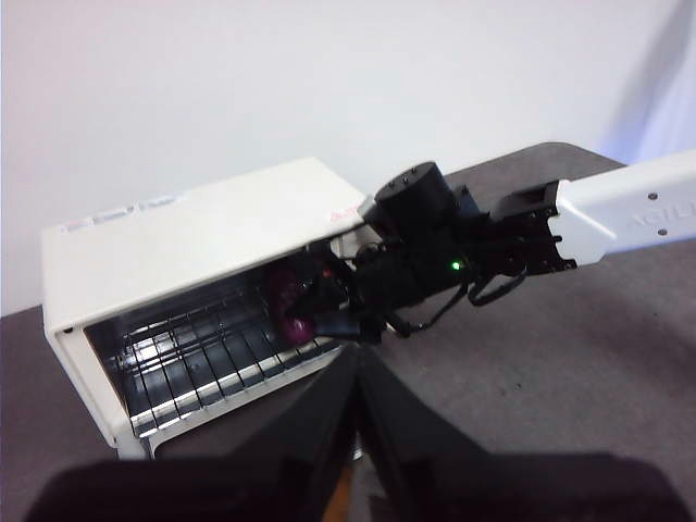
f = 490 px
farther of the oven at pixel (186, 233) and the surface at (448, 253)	the oven at pixel (186, 233)
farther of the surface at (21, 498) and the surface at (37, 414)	the surface at (37, 414)
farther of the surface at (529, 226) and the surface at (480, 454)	the surface at (529, 226)
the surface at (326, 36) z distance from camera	0.821 m
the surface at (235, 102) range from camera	0.805 m
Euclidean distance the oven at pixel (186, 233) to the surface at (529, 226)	0.364 m
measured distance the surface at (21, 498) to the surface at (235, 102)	0.607 m
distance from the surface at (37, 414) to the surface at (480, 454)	0.720 m
